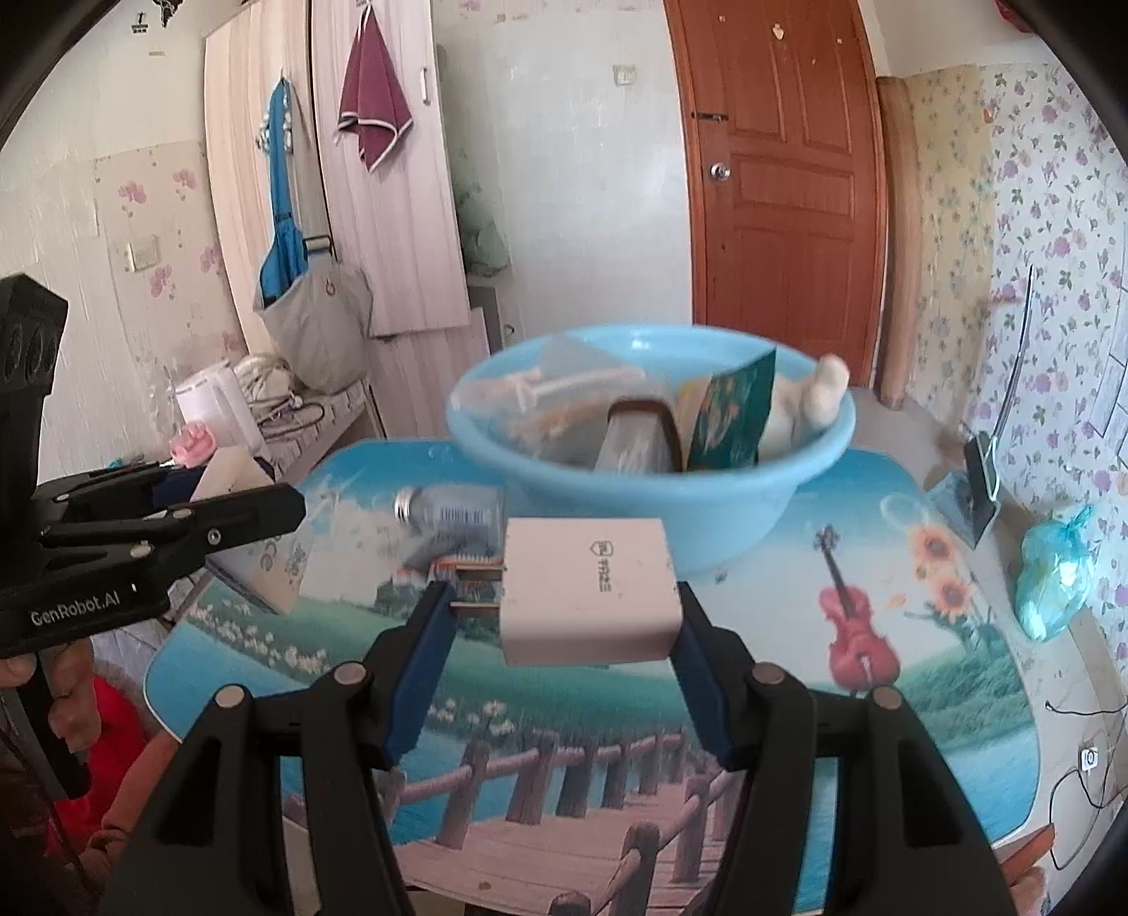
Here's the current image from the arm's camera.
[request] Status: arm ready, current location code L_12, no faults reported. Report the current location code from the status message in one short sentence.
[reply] The current location code is L_12.
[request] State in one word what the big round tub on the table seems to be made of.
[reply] Plastic
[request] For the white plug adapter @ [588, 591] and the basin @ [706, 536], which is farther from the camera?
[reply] The basin.
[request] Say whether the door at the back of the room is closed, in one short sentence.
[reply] Yes, the door is closed.
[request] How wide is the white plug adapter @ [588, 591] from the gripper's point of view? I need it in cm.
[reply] 4.3 centimetres.
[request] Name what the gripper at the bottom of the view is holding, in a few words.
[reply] A white plug adapter.
